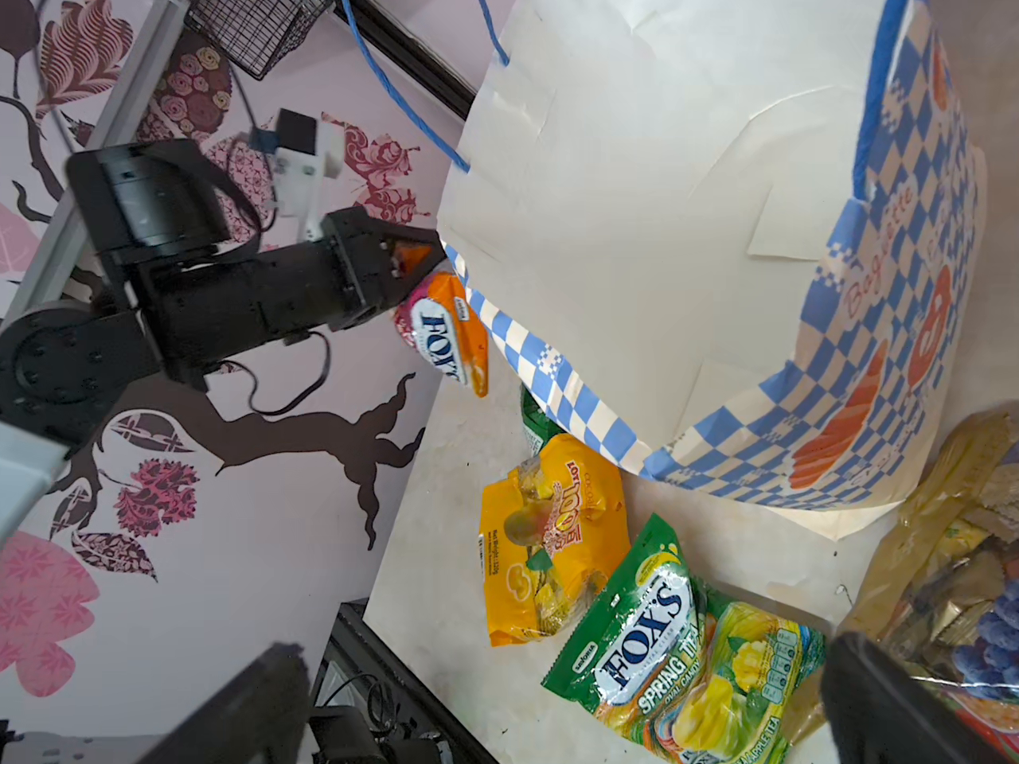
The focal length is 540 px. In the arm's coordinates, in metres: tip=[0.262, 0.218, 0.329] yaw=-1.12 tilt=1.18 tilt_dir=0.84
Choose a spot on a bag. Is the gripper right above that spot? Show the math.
Bag: at (710, 216)
Where the gripper would land: (971, 714)
Offset right in the image ≈ -0.066 m
Offset up in the image ≈ 0.355 m
Image right, in the arm's axes = (cos(yaw), sin(yaw)) = (cos(-1.12), sin(-1.12)) = (0.436, -0.900)
Image up, in the arm's axes = (-sin(yaw), cos(yaw)) = (0.900, 0.436)
Move = offset right * image right + offset up * image up = -0.066 * (0.436, -0.900) + 0.355 * (0.900, 0.436) = (0.291, 0.214) m
New position = tip + move = (0.262, 0.218) + (0.291, 0.214) = (0.553, 0.432) m
Length of the move = sqrt(0.291^2 + 0.214^2) = 0.361 m
Lined up (within 0.02 m)? 0.361 >= 0.02, so no
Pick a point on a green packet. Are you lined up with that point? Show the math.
Green packet: at (684, 668)
Where the gripper would land: (971, 714)
Offset right in the image ≈ -0.157 m
Offset up in the image ≈ 0.026 m
Image right, in the arm's axes = (cos(yaw), sin(yaw)) = (cos(-1.12), sin(-1.12)) = (0.436, -0.900)
Image up, in the arm's axes = (-sin(yaw), cos(yaw)) = (0.900, 0.436)
Move = offset right * image right + offset up * image up = -0.157 * (0.436, -0.900) + 0.026 * (0.900, 0.436) = (-0.045, 0.153) m
New position = tip + move = (0.262, 0.218) + (-0.045, 0.153) = (0.217, 0.371) m
Length of the move = sqrt((-0.045)^2 + 0.153^2) = 0.159 m
Lined up (within 0.02 m)? 0.159 >= 0.02, so no
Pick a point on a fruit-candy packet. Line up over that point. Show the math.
Fruit-candy packet: at (551, 515)
Where the gripper would land: (971, 714)
Offset right in the image ≈ -0.254 m
Offset up in the image ≈ 0.141 m
Image right, in the arm's axes = (cos(yaw), sin(yaw)) = (cos(-1.12), sin(-1.12)) = (0.436, -0.900)
Image up, in the arm's axes = (-sin(yaw), cos(yaw)) = (0.900, 0.436)
Move = offset right * image right + offset up * image up = -0.254 * (0.436, -0.900) + 0.141 * (0.900, 0.436) = (0.016, 0.290) m
New position = tip + move = (0.262, 0.218) + (0.016, 0.290) = (0.278, 0.508) m
Length of the move = sqrt(0.016^2 + 0.290^2) = 0.290 m
Lined up already (within 0.02 m)? 0.290 >= 0.02, so no
